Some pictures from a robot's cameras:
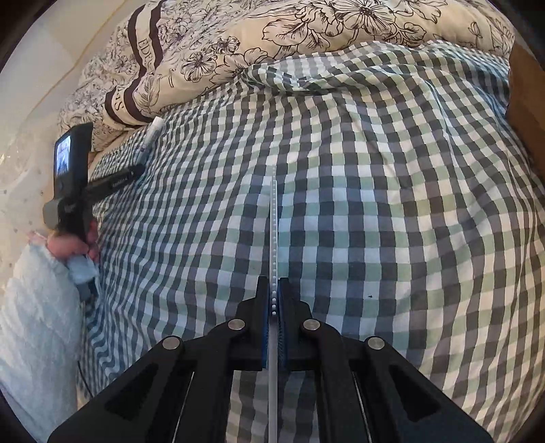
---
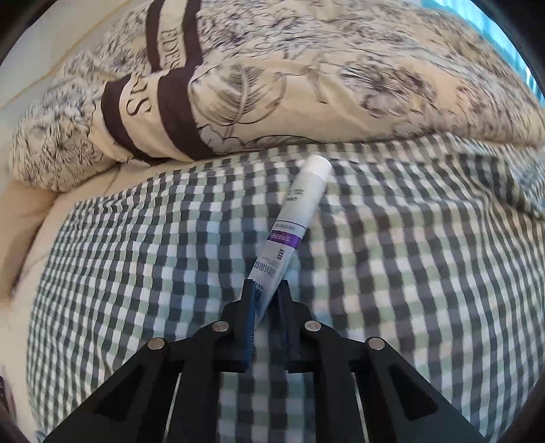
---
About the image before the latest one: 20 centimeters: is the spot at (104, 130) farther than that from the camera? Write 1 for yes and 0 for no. 1
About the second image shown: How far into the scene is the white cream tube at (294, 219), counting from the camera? 12.2 centimeters
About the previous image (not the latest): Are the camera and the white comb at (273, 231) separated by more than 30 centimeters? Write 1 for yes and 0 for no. 0
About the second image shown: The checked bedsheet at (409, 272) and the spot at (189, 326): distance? 14.0 centimeters
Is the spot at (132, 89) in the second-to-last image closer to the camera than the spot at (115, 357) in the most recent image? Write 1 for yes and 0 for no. 0
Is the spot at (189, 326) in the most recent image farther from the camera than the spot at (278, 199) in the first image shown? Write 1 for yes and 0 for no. 0
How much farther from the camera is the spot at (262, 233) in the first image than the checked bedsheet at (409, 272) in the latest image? 3.9 centimeters
